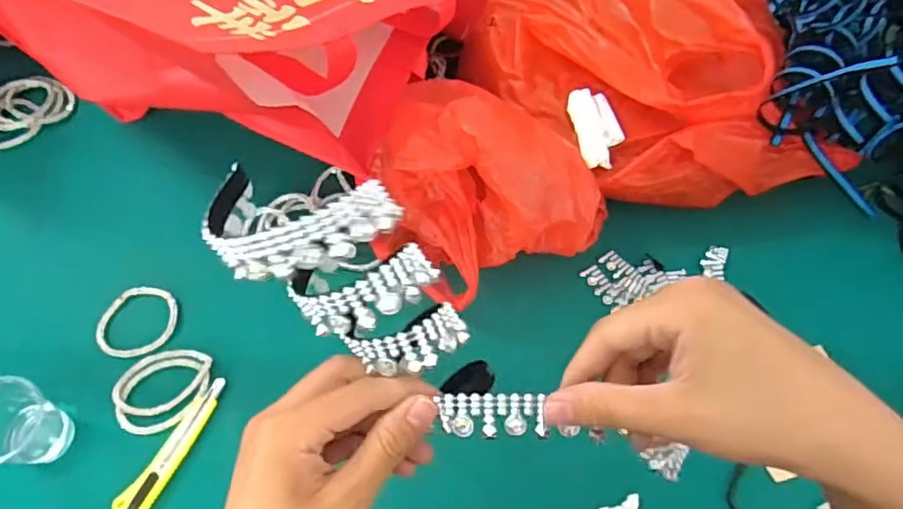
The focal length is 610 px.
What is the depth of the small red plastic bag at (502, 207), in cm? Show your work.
Opposite edges: (375, 176), (594, 176)
Physical span: about 19.8 cm
Span in the image = 594 - 375 = 219 px
Distance = focal length * physical span / span in the image = 610 * 19.8 / 219 = 55.2 cm
